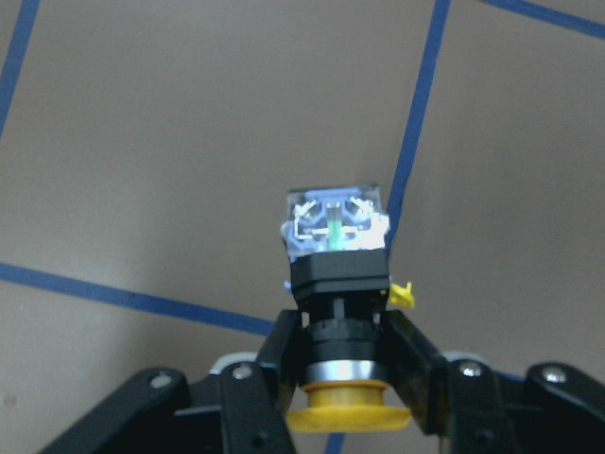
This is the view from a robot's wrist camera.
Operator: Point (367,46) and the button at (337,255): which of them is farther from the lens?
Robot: point (367,46)
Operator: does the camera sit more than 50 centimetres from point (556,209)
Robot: no
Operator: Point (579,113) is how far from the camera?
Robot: about 27.7 centimetres
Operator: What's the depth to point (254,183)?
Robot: about 25.7 centimetres
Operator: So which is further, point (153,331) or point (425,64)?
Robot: point (425,64)
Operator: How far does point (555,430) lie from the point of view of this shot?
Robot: about 9.2 centimetres
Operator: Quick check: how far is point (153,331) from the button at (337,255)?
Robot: about 14.0 centimetres
